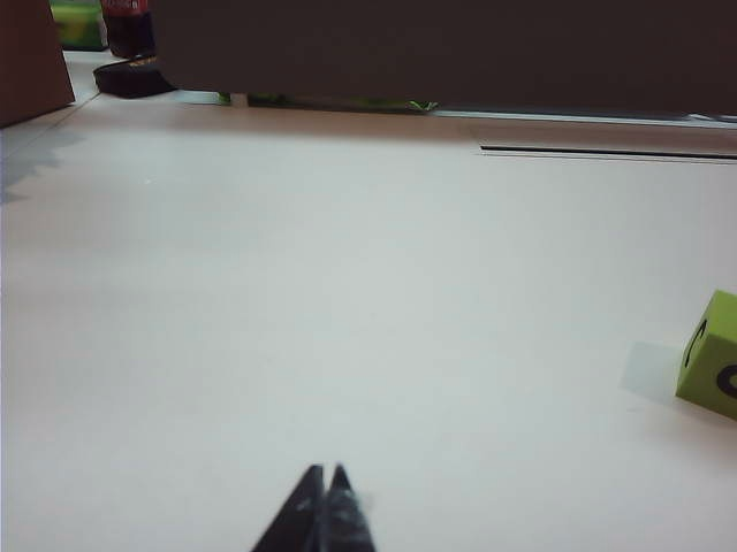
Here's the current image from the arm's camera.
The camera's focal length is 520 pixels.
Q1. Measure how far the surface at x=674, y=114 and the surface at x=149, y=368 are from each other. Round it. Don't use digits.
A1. thirty-three inches

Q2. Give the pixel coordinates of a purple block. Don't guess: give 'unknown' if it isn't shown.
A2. unknown

